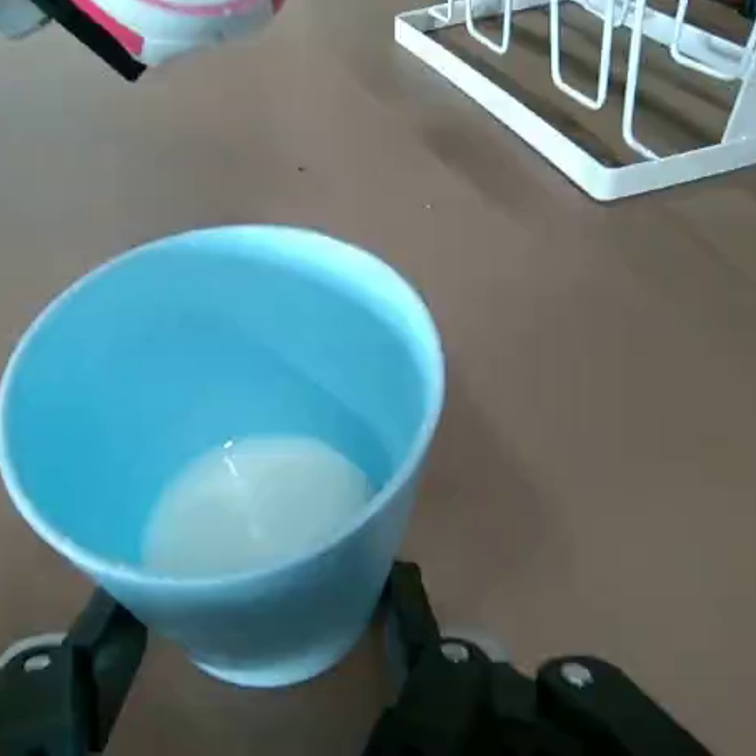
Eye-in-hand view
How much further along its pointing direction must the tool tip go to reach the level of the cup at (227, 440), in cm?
About 1.5 centimetres
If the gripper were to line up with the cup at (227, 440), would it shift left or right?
Left
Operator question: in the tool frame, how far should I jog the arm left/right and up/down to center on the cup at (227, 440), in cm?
Left by 1.1 centimetres, up by 3.2 centimetres
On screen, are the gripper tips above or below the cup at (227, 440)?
Below
